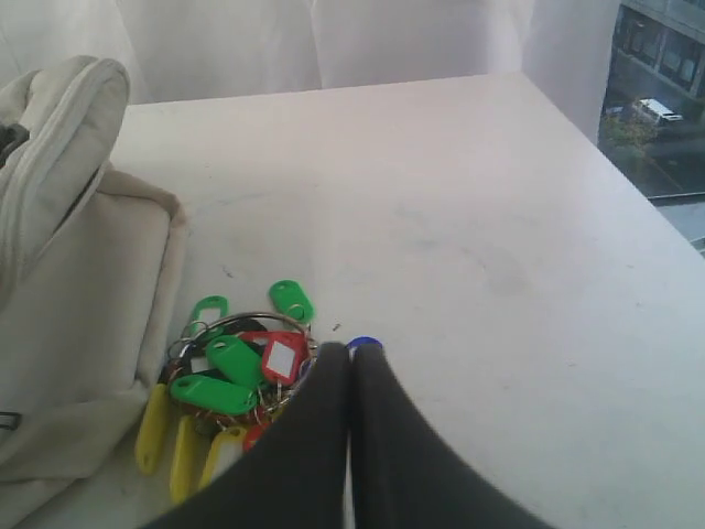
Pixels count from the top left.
As seen in the photo, which lies farther from the camera: the spot at (661, 331) or the spot at (139, 462)?
spot at (661, 331)
The spot at (440, 403) vs the spot at (503, 320), which is nearer the lens?
spot at (440, 403)
I'd like the distance from the camera to the spot at (120, 154). Give it in centimeters.
59
Please report the distance between the lens and the spot at (494, 423). Give it in centimeters.
29
Depth estimate for the spot at (20, 107), please. Give it in centimeters.
31
Calculate the distance from the spot at (440, 403) to the spot at (20, 107). Give it in centimeters.
29
